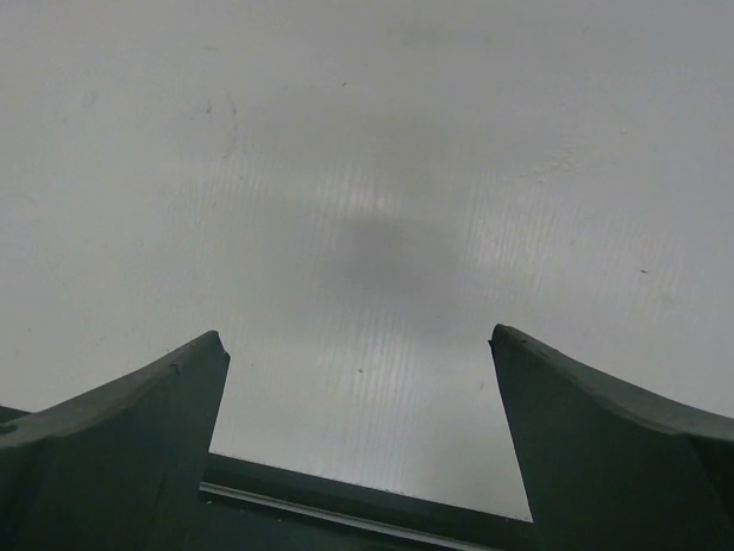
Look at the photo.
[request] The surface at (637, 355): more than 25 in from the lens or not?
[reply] no
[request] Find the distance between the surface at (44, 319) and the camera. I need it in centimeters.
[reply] 32.1 cm
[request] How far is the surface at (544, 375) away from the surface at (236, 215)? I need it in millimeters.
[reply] 235 mm
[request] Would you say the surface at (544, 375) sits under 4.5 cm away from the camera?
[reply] no
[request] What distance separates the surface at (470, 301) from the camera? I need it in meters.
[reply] 0.293 m
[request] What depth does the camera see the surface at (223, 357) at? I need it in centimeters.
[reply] 14.5 cm
